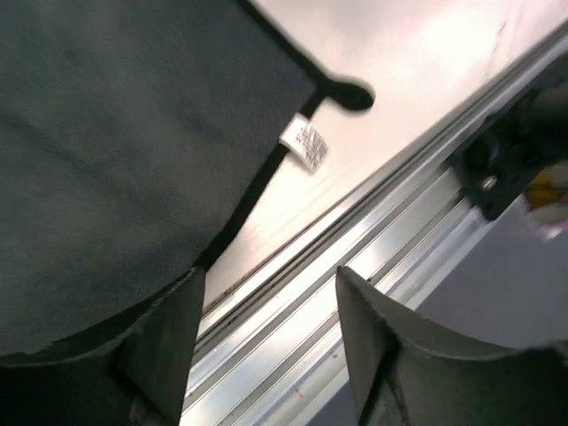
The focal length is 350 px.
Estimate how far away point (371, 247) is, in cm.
25.0
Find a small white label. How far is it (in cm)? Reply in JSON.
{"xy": [300, 137], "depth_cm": 22.6}
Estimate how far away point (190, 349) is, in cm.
12.7
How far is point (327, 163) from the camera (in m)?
0.236
